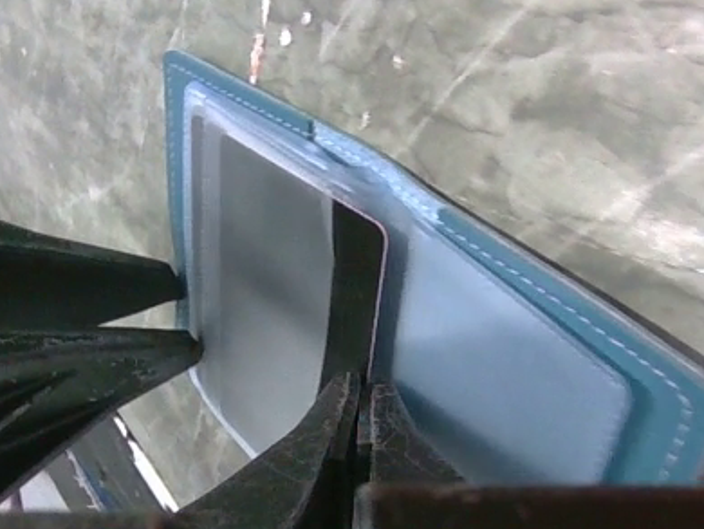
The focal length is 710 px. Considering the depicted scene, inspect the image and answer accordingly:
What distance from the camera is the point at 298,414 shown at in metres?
0.180

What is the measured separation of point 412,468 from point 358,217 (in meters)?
0.066

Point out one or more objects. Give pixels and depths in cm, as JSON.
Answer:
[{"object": "dark grey credit card", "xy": [358, 298], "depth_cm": 15.2}]

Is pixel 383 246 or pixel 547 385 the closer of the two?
pixel 547 385

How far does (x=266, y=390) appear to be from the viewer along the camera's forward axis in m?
0.192

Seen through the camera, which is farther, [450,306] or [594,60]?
[450,306]

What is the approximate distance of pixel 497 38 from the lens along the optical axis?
4.66 inches

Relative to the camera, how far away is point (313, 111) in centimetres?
16.0

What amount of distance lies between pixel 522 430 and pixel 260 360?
0.275ft

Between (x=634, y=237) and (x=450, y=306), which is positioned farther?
(x=450, y=306)

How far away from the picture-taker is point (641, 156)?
0.338 ft

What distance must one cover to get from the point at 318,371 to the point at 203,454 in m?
0.100

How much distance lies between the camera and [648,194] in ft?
0.340

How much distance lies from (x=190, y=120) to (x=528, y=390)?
0.116 metres

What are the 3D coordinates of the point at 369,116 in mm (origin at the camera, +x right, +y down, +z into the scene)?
(4, -30, 147)

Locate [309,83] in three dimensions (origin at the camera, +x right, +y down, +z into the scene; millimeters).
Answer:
(-9, -39, 158)

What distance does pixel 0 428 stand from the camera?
0.596 ft

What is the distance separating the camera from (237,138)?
0.174 m
